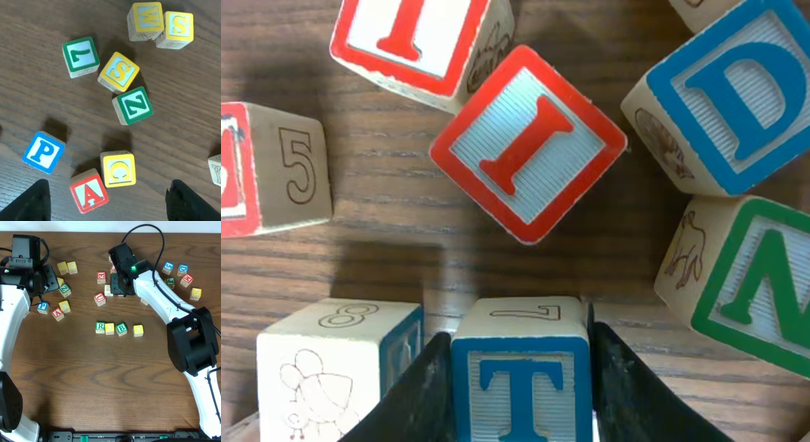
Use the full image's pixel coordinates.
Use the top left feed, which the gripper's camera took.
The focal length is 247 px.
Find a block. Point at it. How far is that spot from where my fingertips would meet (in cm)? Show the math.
Where the fingertips would meet: at (104, 193), depth ≈ 9.5 cm
Block: at (89, 192), depth ≈ 22.8 cm
Forward = object depth - fingertip depth = 22.8 - 9.5 = 13.3 cm
Right of the fingertips ≈ -1.5 cm
Down from the fingertips ≈ 4.6 cm
Straight-line distance = √(forward² + right² + down²) = √(13.3² + (-1.5)² + 4.6²) = 14.2 cm
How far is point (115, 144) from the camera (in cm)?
26.5
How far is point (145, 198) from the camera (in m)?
0.266
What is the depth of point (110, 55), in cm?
27.1
